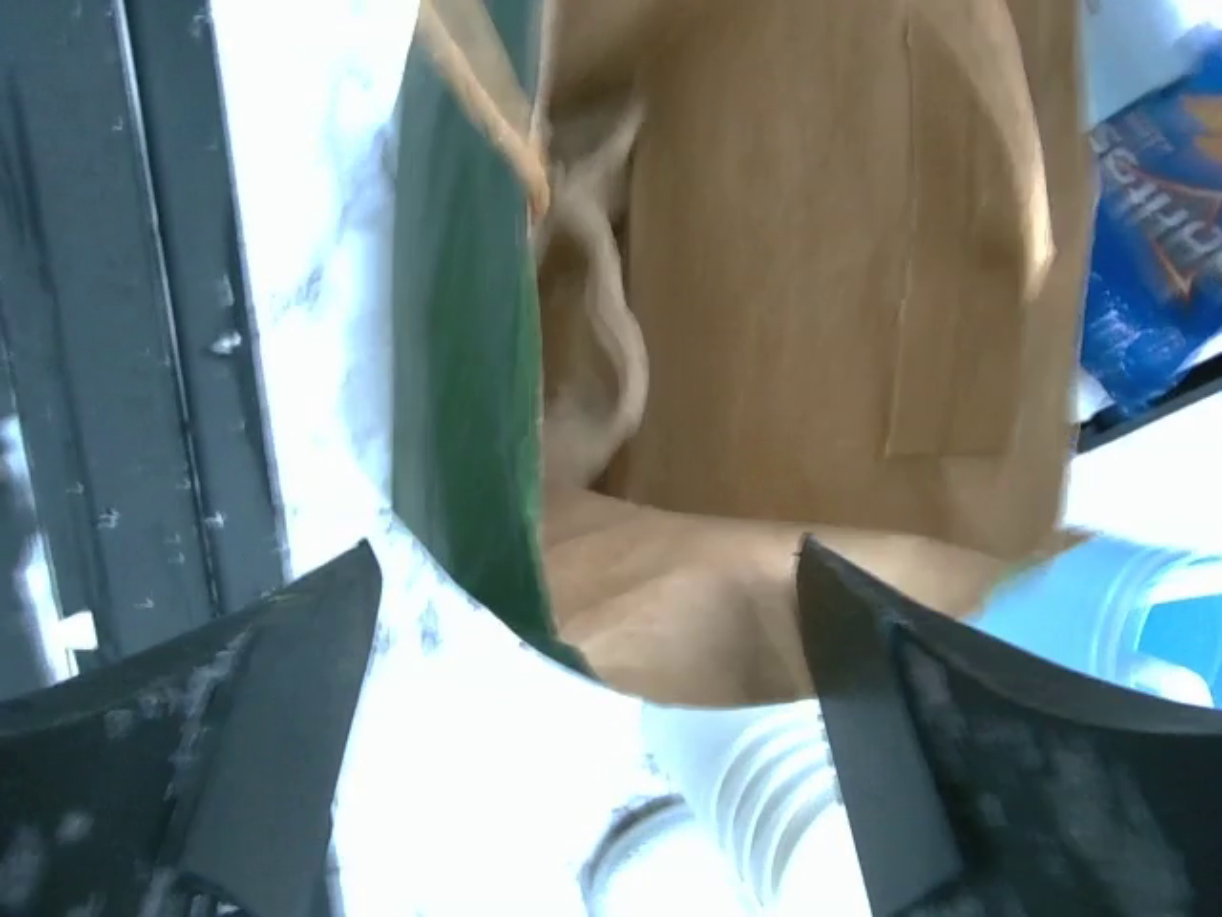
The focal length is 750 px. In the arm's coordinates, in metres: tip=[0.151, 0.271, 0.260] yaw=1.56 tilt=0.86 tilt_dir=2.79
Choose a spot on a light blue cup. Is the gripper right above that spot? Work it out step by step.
Light blue cup: pixel (1121, 612)
Going straight down, the gripper lands at: (424, 470)
Error right in the picture ≈ 0.307 m
Error up in the picture ≈ -0.070 m
Picture right, in the arm's axes = (cos(yaw), sin(yaw)) = (cos(1.56), sin(1.56)) = (0.011, 1.000)
Picture up, in the arm's axes = (-sin(yaw), cos(yaw)) = (-1.000, 0.011)
Move = error right × picture right + error up × picture up = 0.307 × (0.011, 1.000) + (-0.070) × (-1.000, 0.011) = (0.073, 0.306) m
New position = tip + move = (0.151, 0.271) + (0.073, 0.306) = (0.224, 0.577) m
Distance to move = √(0.073² + 0.306²) = 0.315 m
Lined up (within 0.02 m)? 0.315 ≥ 0.02, so no
